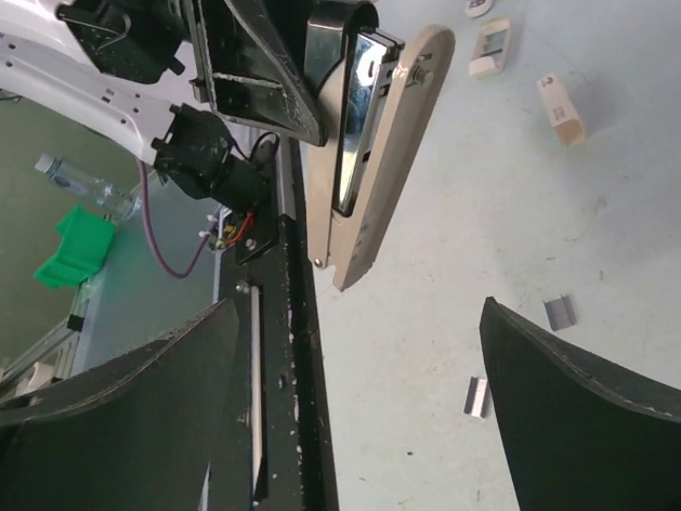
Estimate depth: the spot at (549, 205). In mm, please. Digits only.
349
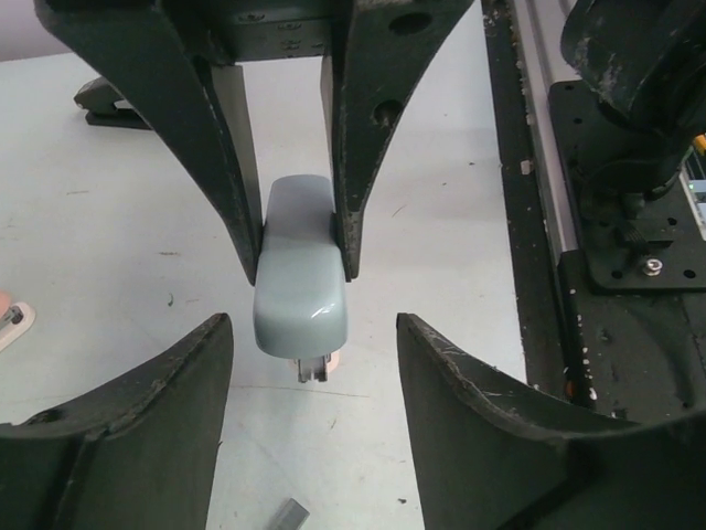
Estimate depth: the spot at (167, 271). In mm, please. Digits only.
372
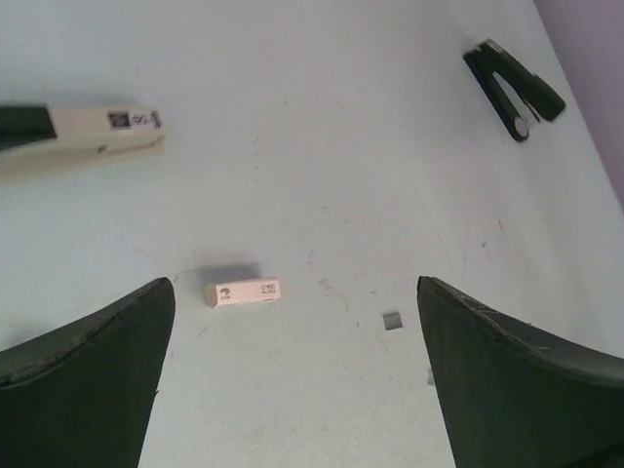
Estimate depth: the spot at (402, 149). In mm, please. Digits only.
496
